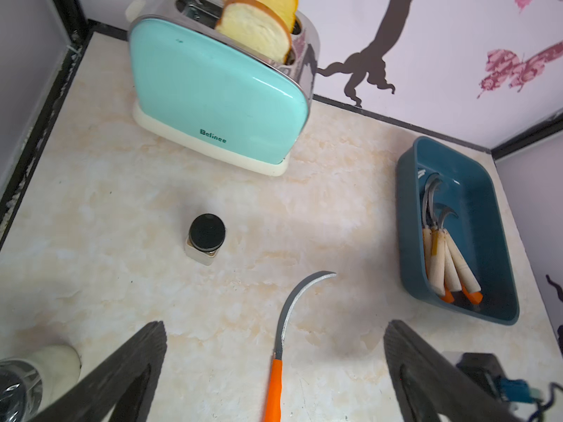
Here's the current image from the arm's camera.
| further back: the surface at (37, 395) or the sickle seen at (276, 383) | sickle seen at (276, 383) |
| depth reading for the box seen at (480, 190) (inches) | 24.3 |
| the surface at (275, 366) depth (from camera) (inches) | 13.8 |
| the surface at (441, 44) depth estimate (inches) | 19.7 |
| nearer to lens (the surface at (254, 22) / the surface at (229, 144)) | surface at (254, 22) |
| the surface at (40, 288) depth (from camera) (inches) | 11.2 |
